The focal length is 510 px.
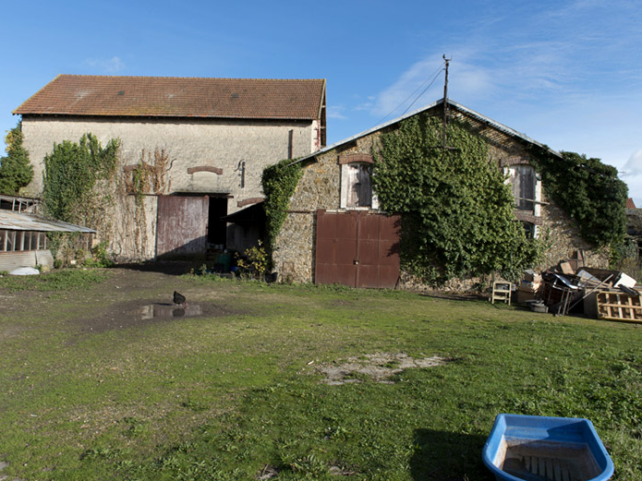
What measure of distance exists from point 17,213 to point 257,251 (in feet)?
39.0

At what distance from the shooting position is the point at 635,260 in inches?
727

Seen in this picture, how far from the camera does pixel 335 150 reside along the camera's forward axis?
17.2m

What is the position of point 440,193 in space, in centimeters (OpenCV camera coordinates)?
(390, -154, 1661)

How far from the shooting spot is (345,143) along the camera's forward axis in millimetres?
17030

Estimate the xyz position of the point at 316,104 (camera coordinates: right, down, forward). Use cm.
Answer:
(-22, -663, 2480)

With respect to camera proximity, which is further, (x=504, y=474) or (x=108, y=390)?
(x=108, y=390)

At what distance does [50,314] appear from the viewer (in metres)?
11.1

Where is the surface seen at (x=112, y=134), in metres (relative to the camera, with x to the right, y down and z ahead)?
(-10.05, -5.12, 24.46)

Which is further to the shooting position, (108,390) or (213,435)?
(108,390)

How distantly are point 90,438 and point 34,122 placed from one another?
80.3 ft

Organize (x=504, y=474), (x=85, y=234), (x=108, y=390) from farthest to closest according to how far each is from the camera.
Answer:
(x=85, y=234) → (x=108, y=390) → (x=504, y=474)

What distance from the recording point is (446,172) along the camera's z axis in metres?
16.7

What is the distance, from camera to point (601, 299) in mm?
12673

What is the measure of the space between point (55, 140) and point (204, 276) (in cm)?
1210

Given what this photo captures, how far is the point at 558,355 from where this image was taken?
7637mm

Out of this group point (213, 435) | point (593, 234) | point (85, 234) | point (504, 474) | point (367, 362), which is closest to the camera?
point (504, 474)

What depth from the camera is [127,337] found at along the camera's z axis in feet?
29.3

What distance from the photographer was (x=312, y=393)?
5723 mm

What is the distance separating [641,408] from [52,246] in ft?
78.9

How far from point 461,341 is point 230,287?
935 centimetres

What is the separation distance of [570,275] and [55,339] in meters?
13.4

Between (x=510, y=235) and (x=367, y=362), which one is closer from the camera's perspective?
(x=367, y=362)
